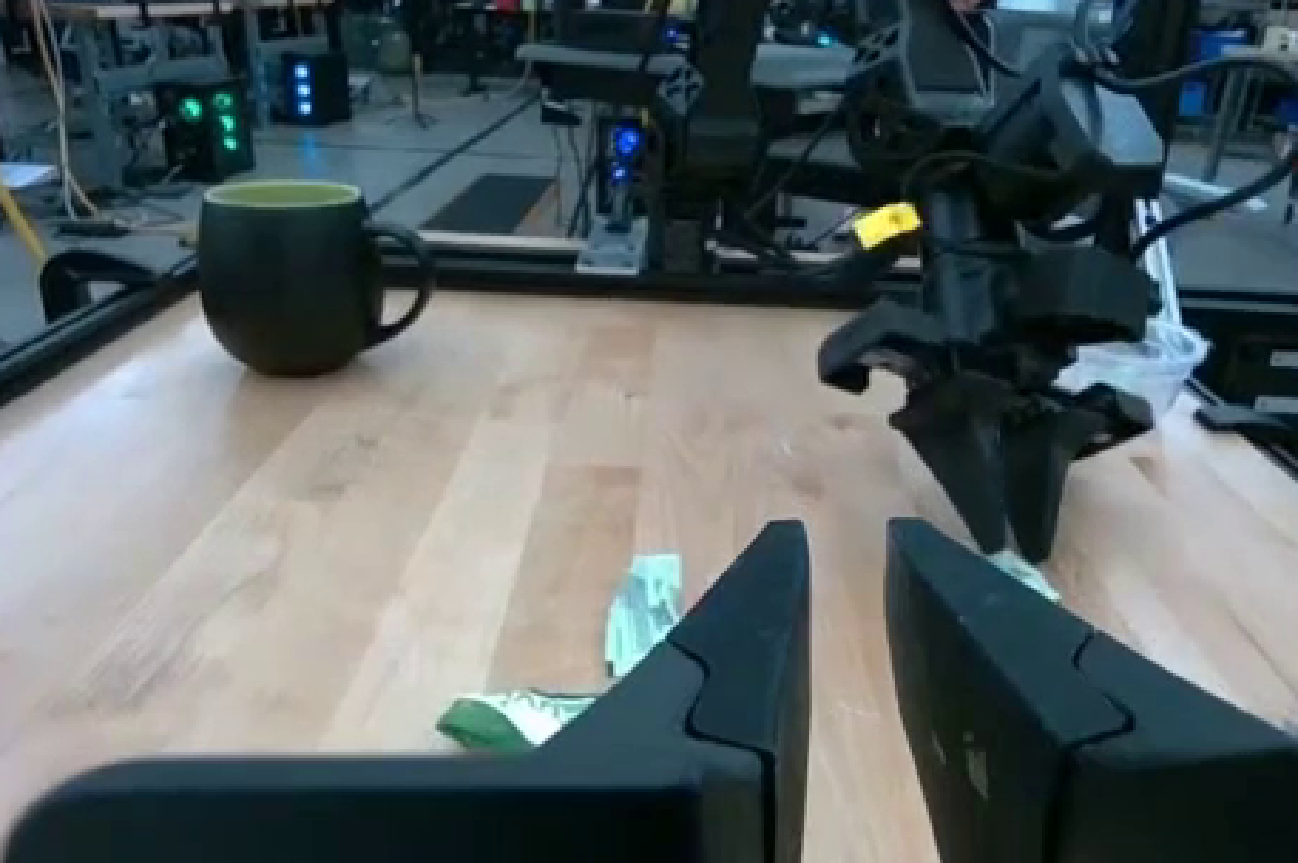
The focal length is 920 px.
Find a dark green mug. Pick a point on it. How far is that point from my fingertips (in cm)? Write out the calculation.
Where the fingertips would meet: at (839, 547), depth ≈ 11.0 cm
Dark green mug: at (288, 254), depth ≈ 51.7 cm
Forward = object depth − fingertip depth = 51.7 − 11.0 = 40.7 cm
Right of the fingertips ≈ -27.3 cm
Down from the fingertips ≈ -9.4 cm
Straight-line distance = √(forward² + right² + down²) = √(40.7² + (-27.3)² + (-9.4)²) = 49.9 cm
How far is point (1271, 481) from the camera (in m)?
0.527
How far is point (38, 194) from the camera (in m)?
3.350
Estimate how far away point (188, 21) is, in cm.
384.6
